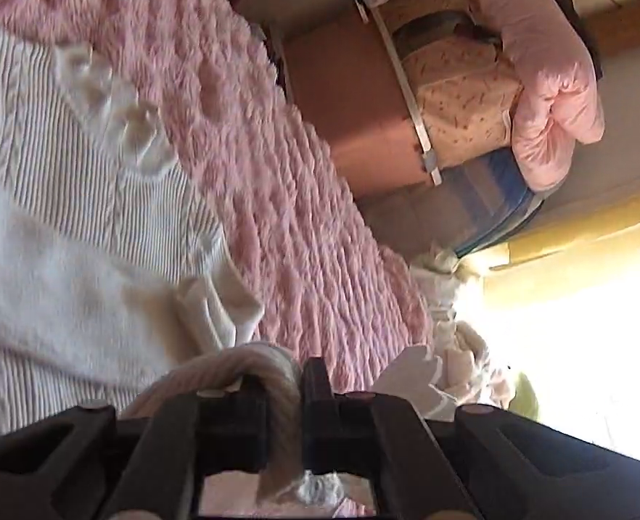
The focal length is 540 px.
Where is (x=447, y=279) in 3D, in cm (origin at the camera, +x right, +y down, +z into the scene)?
(41.7, 6.5, 174.3)

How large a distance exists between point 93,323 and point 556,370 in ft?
6.03

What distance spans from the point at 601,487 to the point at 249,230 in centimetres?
58.1

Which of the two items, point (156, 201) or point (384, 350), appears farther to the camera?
point (384, 350)

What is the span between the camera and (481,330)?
183.0 centimetres

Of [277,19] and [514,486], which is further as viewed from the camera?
[277,19]

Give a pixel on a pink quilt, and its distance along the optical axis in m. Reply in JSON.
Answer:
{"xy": [548, 56], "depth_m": 1.351}

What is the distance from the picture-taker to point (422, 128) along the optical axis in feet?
5.03

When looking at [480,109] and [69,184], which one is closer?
[69,184]

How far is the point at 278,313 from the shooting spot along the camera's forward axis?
67.6 centimetres

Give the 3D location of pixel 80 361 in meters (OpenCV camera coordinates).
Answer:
(-0.147, 0.064, 0.309)

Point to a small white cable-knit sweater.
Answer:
[40, 201]

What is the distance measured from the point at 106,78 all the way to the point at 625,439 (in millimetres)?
2049

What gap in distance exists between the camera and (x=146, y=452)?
0.252ft

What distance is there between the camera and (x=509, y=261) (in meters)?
1.80

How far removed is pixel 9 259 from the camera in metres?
0.27

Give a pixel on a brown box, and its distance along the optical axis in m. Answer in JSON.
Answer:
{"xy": [353, 114], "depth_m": 1.596}

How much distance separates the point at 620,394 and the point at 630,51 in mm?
1422

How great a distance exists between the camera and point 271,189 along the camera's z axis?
2.588ft

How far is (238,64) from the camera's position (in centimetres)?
85.8
